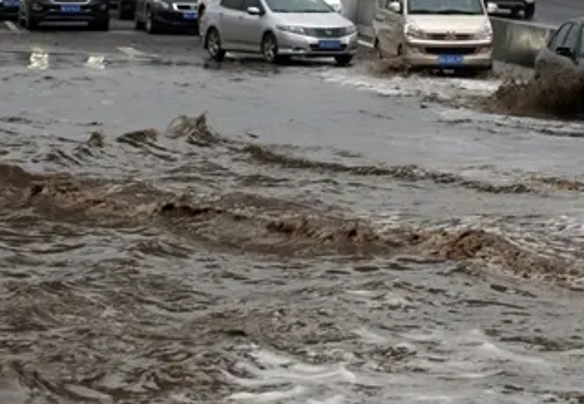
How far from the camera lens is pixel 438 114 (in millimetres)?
29380

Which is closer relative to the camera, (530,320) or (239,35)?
(530,320)

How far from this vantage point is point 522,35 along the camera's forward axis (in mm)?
37370

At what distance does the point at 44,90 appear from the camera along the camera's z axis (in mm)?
31900

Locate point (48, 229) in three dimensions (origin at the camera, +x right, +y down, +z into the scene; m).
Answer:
(-2.08, 0.23, 18.10)

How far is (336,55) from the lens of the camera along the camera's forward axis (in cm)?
3801

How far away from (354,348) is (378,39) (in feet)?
84.4

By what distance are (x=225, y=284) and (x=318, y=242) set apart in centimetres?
206

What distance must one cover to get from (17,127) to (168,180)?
5.52 metres

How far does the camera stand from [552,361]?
12.1 metres

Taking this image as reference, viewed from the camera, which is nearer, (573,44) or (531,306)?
(531,306)

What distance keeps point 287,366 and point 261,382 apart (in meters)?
0.49

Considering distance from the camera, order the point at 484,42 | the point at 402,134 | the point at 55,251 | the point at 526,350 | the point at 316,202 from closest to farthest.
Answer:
the point at 526,350, the point at 55,251, the point at 316,202, the point at 402,134, the point at 484,42

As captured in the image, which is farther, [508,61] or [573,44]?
[508,61]

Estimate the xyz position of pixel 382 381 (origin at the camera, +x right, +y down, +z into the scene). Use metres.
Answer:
(0.49, 0.97, 11.52)

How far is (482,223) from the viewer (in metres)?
17.9

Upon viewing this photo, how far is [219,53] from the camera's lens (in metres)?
39.7

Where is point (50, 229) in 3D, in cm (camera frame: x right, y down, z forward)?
(-206, 23, 1810)

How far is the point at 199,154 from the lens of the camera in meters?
24.1

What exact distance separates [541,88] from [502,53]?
10.2 m

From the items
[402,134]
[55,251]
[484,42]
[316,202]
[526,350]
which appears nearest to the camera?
[526,350]

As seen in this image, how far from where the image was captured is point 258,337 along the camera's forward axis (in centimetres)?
1287

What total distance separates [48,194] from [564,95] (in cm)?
999
